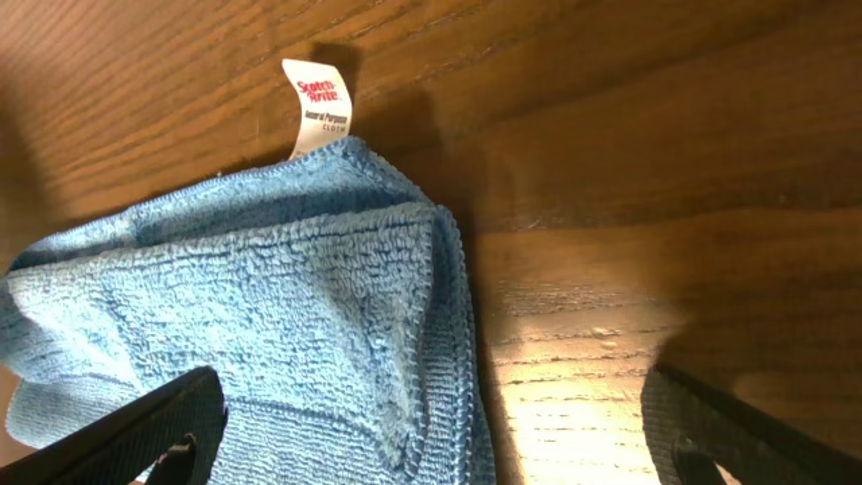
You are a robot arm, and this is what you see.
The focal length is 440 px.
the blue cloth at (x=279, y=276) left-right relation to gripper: left
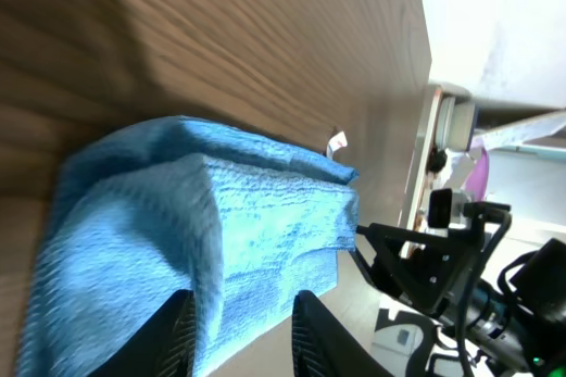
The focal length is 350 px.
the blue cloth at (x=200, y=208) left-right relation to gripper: left
